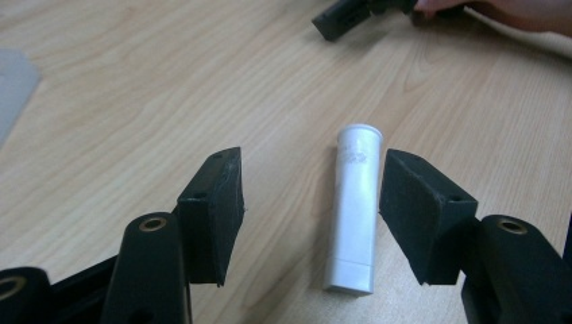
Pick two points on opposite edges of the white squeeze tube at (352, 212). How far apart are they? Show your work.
True size ≈ 8.7 cm
Edge pixels: (348, 291), (358, 124)
Size in pixels = √((358 - 348)² + (291 - 124)²) = 167 px
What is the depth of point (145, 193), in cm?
16.0
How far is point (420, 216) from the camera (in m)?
0.080
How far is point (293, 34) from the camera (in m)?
0.244
